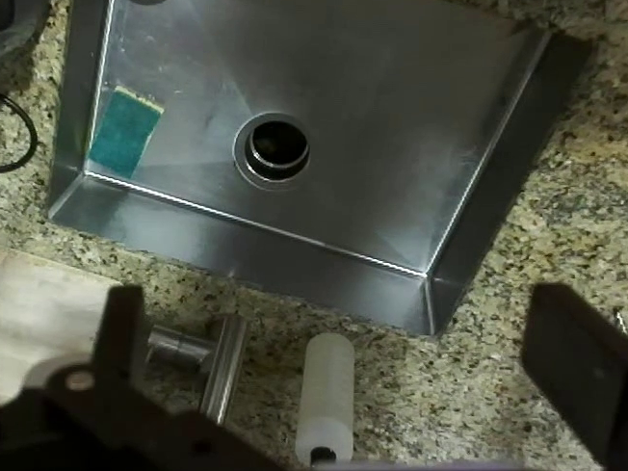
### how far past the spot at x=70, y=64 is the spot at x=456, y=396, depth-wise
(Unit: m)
roughly 0.176m

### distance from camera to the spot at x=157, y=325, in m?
roughly 0.877m

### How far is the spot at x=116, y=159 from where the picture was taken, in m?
roughly 0.959m

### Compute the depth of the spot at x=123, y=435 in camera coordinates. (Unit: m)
roughly 0.094m

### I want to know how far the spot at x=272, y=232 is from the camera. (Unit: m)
roughly 1.006m

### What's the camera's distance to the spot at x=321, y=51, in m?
roughly 0.874m

